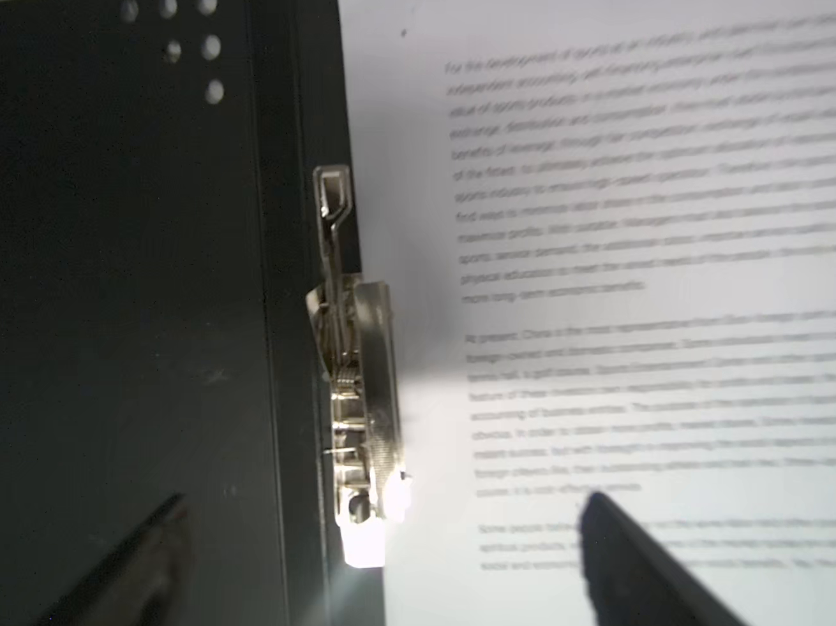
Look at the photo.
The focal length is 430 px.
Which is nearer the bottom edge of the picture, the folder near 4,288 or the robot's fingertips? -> the robot's fingertips
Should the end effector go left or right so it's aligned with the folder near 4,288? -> left
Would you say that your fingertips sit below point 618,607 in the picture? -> no
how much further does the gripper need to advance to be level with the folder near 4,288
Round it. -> about 9 cm
